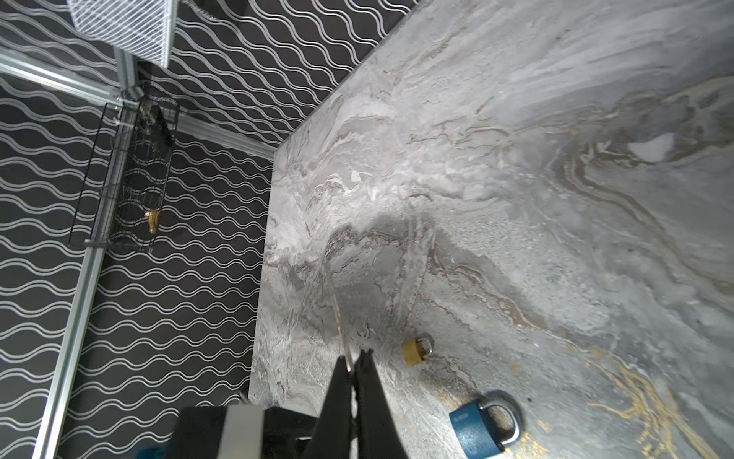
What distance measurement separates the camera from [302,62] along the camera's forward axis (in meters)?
0.576

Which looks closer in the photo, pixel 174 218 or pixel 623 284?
pixel 623 284

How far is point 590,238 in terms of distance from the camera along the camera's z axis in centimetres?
19.9

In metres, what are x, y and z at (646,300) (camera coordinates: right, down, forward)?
(0.196, 0.048, 0.172)

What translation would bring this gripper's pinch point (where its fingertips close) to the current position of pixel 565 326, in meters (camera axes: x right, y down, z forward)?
(0.169, 0.026, 0.108)

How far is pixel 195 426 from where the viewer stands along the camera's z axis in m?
0.138

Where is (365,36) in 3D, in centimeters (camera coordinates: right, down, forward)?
(2.2, -34.3, 50.2)

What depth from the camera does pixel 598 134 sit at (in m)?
0.205

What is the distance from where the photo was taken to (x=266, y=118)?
2.537 feet

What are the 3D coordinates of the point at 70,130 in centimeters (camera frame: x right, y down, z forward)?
(-69.6, -21.2, 62.7)

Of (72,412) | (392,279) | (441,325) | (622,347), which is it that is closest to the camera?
(622,347)

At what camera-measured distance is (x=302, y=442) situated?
0.744ft

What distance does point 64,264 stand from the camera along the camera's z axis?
582 mm

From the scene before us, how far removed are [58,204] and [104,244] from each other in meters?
0.125

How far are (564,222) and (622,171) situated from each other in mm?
49

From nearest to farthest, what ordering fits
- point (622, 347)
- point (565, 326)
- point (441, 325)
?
point (622, 347) → point (565, 326) → point (441, 325)

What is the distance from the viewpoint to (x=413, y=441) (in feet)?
0.961

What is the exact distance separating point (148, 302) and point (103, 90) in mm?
521

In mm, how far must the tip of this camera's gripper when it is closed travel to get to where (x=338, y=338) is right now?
366

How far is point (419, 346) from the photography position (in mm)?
298

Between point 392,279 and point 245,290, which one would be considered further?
point 245,290

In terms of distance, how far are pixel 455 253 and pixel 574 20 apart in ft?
0.746

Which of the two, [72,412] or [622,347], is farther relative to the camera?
[72,412]

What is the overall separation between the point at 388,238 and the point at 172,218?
2.197 ft

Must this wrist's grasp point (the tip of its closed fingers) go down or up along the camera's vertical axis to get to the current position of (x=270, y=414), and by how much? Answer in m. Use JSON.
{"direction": "down", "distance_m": 0.101}

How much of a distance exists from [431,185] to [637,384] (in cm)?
23.3

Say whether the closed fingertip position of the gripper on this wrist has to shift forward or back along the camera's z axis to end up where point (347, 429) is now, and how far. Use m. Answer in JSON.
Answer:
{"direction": "back", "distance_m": 0.032}
